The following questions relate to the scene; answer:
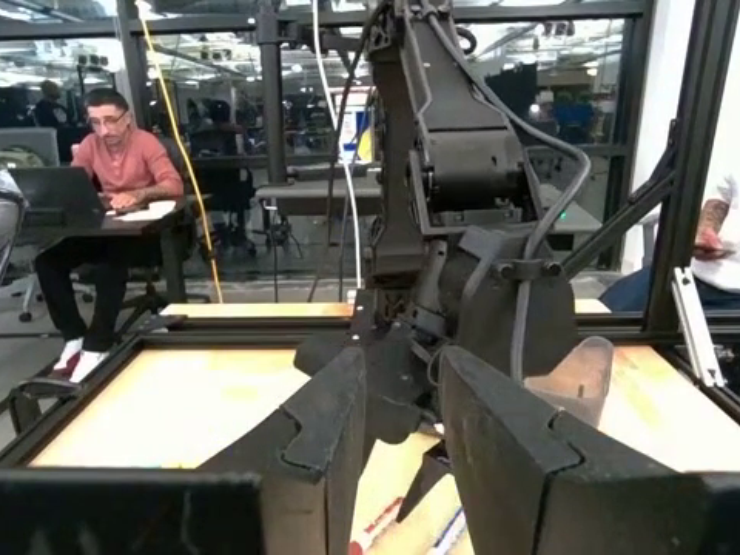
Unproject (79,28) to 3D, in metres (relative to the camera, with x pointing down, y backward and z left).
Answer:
(-1.618, -3.192, 1.889)

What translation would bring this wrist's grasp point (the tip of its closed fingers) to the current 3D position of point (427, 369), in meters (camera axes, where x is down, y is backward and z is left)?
(0.032, -0.175, -0.025)

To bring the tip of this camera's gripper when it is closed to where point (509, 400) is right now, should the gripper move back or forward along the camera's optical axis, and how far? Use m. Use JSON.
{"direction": "back", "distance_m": 0.031}

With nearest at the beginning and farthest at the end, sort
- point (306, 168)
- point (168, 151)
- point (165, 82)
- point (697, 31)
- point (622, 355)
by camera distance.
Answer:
point (697, 31), point (622, 355), point (306, 168), point (168, 151), point (165, 82)

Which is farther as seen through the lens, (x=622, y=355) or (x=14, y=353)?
(x=14, y=353)

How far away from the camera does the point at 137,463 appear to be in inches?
18.55

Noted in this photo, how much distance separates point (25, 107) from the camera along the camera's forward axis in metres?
3.28

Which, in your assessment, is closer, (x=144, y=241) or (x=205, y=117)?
(x=144, y=241)

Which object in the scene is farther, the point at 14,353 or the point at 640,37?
the point at 640,37

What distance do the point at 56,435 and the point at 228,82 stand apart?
10.340 feet

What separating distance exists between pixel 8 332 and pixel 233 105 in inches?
75.55

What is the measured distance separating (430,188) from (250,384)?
39.6 cm

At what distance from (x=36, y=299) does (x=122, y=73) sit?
1596mm

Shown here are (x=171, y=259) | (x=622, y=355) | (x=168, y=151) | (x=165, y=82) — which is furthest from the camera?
(x=165, y=82)

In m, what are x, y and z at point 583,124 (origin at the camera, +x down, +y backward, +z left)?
(-1.058, -3.467, -1.471)

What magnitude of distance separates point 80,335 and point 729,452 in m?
2.58

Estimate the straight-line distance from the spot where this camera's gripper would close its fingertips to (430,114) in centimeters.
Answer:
25.7

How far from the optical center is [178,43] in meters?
3.18

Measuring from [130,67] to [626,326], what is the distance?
3397 mm

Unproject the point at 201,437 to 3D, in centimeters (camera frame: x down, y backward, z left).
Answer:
(16.5, -51.0, 17.5)

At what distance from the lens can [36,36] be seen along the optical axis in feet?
10.46

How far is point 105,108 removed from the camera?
238.9cm

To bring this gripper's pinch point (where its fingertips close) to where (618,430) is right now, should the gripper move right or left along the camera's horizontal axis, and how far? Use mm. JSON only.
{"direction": "right", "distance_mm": 245}

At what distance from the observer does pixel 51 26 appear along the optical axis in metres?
3.18

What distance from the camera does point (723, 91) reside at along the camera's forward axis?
1.885ft

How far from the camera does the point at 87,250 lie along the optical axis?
2.24 meters

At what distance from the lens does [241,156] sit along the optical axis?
3.35m
